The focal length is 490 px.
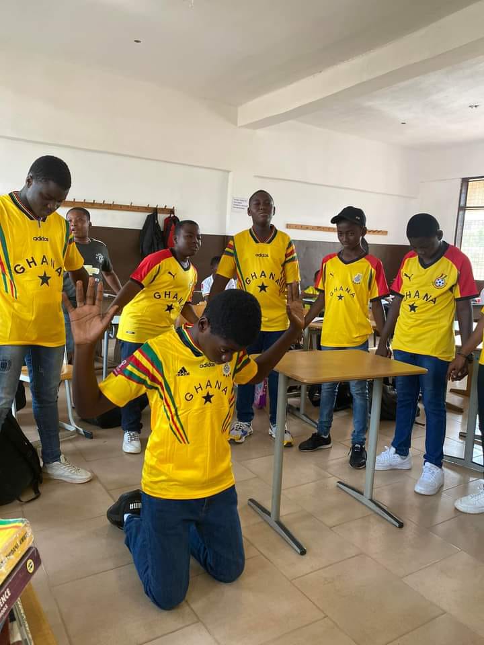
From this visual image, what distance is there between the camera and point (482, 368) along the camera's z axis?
2.48 m

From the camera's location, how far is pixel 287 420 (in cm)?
395

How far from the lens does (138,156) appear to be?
20.7 ft

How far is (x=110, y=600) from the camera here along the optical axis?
1775 mm

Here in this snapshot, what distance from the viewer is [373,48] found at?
4.93 metres

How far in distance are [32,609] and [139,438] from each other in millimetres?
2272

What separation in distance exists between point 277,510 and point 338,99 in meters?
5.29

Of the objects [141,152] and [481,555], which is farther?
[141,152]

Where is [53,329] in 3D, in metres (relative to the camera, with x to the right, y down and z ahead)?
(-0.92, 0.03, 2.42)

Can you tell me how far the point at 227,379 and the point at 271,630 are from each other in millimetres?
856

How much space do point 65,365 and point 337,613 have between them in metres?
2.39

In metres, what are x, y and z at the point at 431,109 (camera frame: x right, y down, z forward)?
(2.66, -3.00, 6.94)

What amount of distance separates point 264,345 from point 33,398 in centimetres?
147

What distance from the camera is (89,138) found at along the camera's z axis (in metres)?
5.89

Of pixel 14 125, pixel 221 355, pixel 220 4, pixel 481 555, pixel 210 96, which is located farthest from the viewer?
pixel 210 96

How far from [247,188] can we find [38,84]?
3.07m

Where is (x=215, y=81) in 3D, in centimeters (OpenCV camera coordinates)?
(-33, -295, 604)

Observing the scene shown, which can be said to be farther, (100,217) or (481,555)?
(100,217)

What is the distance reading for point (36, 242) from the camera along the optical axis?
2.28 m

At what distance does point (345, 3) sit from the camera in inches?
163

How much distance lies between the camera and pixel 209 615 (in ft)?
5.66

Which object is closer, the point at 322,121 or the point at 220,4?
the point at 220,4

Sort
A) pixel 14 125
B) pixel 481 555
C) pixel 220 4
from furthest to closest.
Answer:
pixel 14 125
pixel 220 4
pixel 481 555
